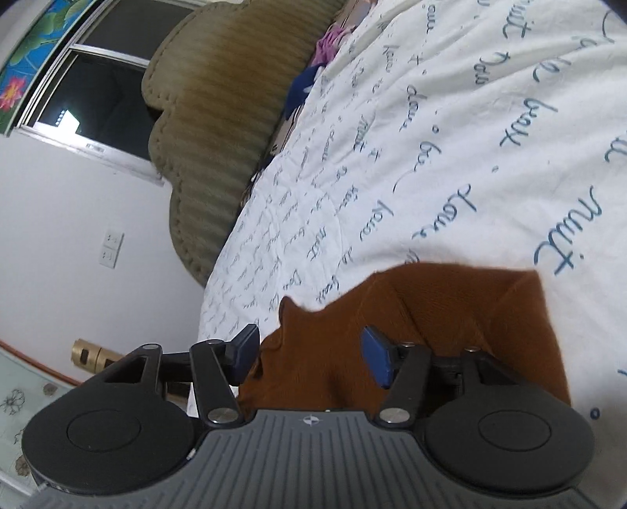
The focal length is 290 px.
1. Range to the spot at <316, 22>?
1.33 meters.
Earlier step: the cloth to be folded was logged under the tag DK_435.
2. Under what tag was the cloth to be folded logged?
The cloth was logged under the tag DK_435.
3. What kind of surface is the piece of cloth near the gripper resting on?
It is resting on a bed covered with a white sheet printed with handwriting-style words.
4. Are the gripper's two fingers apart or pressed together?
Apart
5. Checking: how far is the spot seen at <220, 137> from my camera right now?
1.23 meters.
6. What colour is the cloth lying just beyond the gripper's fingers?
The cloth is brown.
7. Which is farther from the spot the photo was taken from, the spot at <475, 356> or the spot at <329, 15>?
The spot at <329, 15>.
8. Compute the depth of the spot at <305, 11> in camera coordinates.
1.30 meters.
